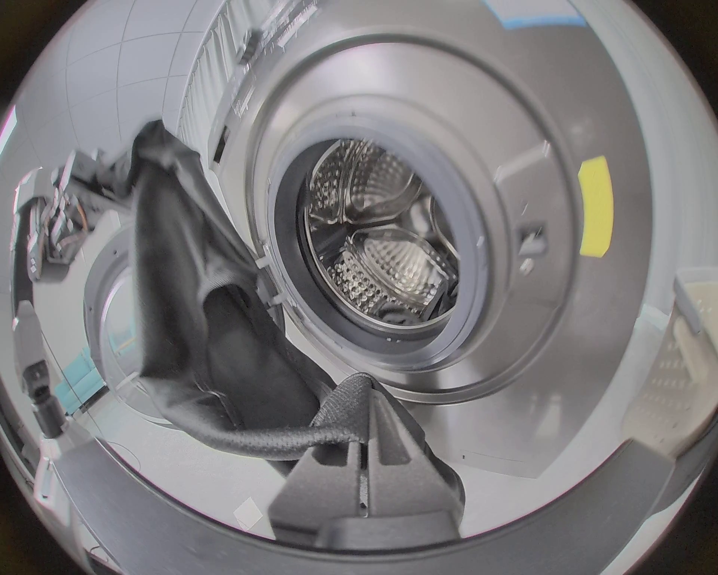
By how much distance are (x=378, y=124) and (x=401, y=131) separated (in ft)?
0.072

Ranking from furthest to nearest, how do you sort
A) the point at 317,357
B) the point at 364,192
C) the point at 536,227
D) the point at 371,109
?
the point at 364,192, the point at 317,357, the point at 371,109, the point at 536,227

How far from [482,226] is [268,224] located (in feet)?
0.976

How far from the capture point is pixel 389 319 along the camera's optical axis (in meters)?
0.390

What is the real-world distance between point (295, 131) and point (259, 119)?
78 mm

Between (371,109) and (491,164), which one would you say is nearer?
(491,164)

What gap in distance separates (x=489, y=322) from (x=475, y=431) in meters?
0.203

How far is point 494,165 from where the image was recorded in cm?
10.0

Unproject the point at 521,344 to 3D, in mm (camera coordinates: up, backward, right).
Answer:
(-51, -138, 144)

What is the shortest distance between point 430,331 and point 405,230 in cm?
29.1

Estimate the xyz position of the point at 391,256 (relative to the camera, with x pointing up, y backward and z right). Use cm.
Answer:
(8.5, -54.5, 9.0)

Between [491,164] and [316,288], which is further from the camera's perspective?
[316,288]

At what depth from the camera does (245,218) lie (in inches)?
13.30

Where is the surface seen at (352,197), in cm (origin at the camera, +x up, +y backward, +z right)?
(25.9, -53.4, -2.3)

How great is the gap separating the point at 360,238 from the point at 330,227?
108 millimetres

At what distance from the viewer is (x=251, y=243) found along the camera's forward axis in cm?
35.9

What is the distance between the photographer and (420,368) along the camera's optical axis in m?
0.235

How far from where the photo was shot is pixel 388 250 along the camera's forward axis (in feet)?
1.787

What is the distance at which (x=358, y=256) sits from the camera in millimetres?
600

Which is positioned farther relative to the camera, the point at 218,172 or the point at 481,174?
the point at 218,172

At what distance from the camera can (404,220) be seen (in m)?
0.465

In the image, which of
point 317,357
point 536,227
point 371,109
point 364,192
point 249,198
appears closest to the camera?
point 536,227

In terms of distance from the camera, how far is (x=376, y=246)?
1.849ft
